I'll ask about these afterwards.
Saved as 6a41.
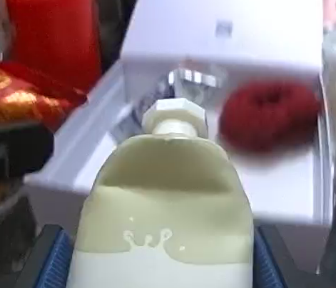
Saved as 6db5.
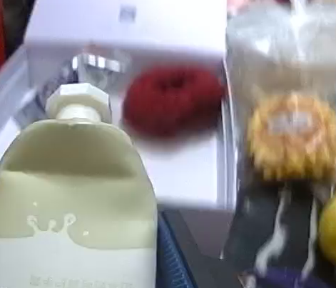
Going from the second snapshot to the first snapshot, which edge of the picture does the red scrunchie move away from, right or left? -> Left
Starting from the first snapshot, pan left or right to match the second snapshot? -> Right
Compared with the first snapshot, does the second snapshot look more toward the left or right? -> Right
